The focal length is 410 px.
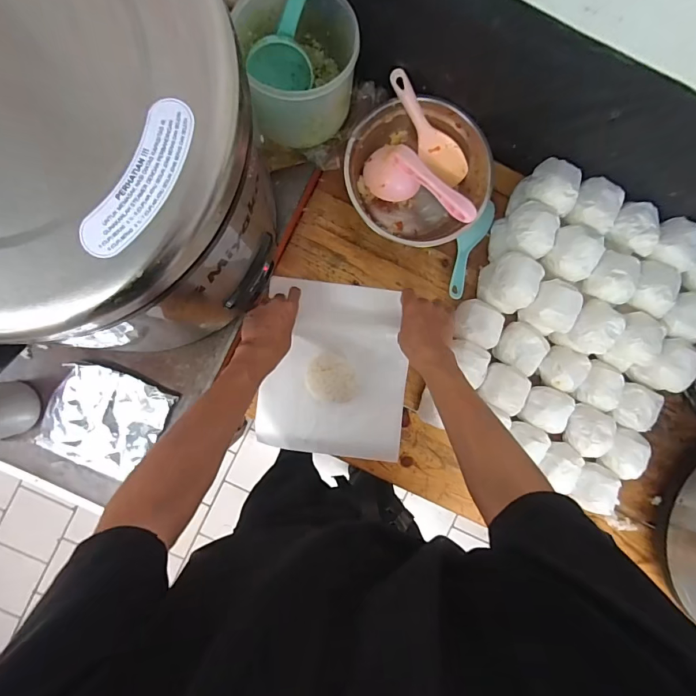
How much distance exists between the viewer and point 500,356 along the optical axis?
717mm

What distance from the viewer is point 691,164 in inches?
23.13

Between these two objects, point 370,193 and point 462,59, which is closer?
point 462,59

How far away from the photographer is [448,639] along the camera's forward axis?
0.343 m

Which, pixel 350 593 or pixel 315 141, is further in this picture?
pixel 315 141

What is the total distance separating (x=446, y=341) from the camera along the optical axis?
0.590 metres

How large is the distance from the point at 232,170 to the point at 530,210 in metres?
0.500

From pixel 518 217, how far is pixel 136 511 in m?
0.657

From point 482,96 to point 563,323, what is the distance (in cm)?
36.6

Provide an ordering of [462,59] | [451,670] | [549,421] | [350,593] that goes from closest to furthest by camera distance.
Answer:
[451,670] < [350,593] < [462,59] < [549,421]

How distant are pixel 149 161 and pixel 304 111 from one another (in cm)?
33.3

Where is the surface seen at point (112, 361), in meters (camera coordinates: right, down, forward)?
(-0.360, 0.020, 0.621)

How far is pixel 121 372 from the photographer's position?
0.617 metres

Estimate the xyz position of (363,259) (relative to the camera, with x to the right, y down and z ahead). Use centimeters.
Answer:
(2.6, -15.2, 72.1)

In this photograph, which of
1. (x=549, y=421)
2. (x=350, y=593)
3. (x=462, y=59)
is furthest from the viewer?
(x=549, y=421)

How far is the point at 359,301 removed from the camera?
70.4 centimetres

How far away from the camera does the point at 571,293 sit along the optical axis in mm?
666

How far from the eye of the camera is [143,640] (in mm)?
266

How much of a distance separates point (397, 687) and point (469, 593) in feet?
0.316

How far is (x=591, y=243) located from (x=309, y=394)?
1.661ft

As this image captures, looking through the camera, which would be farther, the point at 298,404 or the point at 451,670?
the point at 298,404

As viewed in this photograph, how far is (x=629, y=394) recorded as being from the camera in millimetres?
721

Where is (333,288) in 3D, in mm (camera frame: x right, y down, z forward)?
(-26, -101, 701)
